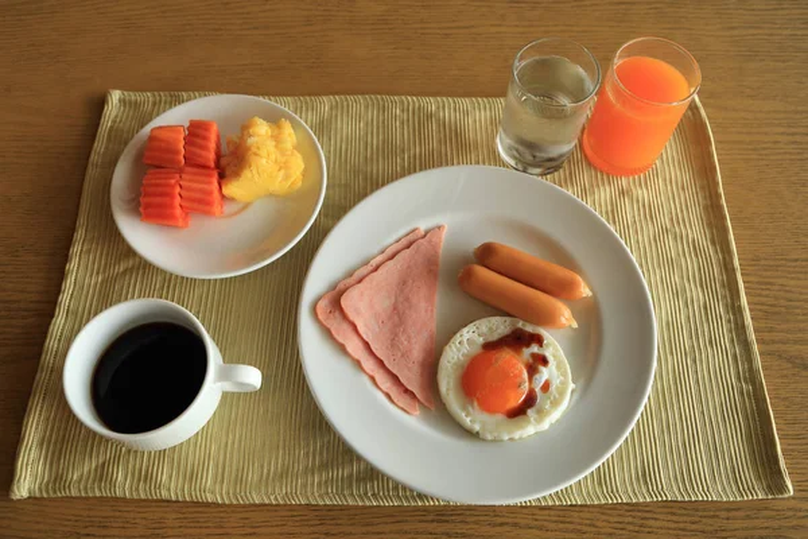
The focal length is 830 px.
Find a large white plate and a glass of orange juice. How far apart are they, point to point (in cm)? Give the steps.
Large white plate: pixel (587, 346), depth ≈ 54.9 cm
Glass of orange juice: pixel (640, 105), depth ≈ 57.6 cm
Difference in the image plane ≈ 16.9 cm
Depth difference = 57.6 − 54.9 = 2.7 cm
Total distance = √(difference in the image plane² + depth difference²) = √(16.9² + 2.7²) = 17.1 cm
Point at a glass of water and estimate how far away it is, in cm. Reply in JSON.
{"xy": [547, 104], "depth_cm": 56.6}
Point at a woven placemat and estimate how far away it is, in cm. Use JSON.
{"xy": [259, 329], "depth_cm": 56.6}
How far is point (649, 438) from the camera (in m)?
0.541
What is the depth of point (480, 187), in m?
0.588
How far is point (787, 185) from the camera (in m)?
0.630
